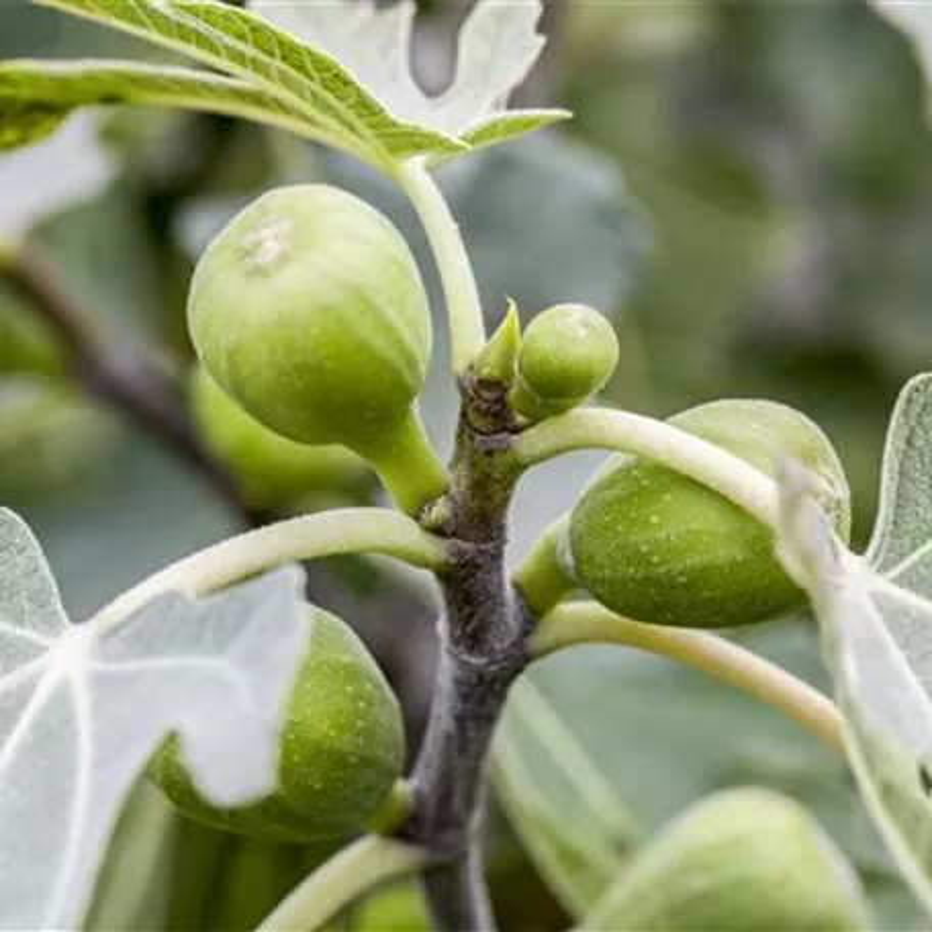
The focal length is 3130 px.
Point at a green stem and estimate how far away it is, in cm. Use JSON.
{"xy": [287, 550], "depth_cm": 45.6}
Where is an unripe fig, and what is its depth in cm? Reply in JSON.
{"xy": [319, 328], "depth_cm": 44.3}
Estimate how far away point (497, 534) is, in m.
0.47
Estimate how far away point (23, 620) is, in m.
0.47
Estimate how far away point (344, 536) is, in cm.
45.9
